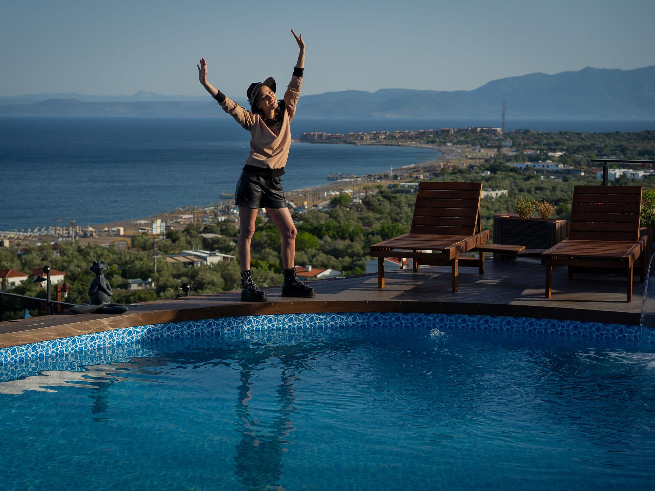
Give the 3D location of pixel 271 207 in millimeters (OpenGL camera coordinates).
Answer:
(-447, 300, -5640)

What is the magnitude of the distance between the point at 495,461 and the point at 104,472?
1.77 m

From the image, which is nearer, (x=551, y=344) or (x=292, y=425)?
(x=292, y=425)

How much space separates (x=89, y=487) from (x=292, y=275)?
307cm

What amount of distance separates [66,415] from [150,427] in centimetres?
51

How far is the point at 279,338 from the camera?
5.47 metres

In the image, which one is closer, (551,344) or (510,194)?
(551,344)

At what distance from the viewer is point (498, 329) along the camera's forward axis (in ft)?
18.3

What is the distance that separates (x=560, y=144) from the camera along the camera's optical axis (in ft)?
193

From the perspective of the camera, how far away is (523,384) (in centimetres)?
439

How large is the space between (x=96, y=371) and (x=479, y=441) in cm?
251

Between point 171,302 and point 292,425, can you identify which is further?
point 171,302

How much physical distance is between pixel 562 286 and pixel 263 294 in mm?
2661

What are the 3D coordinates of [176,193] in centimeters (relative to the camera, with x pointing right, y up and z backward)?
(-1490, 513, -7020)

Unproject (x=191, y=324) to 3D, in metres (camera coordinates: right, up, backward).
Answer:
(-1.05, -0.61, -5.48)

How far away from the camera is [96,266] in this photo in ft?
17.5

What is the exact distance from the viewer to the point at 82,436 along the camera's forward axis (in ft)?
11.6

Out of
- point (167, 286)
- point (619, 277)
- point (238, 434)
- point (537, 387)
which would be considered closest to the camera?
point (238, 434)

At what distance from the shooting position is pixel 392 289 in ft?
20.6

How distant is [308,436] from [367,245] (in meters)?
23.4

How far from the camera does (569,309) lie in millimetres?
5439

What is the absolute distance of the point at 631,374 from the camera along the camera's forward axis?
4.57 m

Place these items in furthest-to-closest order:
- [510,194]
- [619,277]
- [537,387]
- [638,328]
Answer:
[510,194], [619,277], [638,328], [537,387]
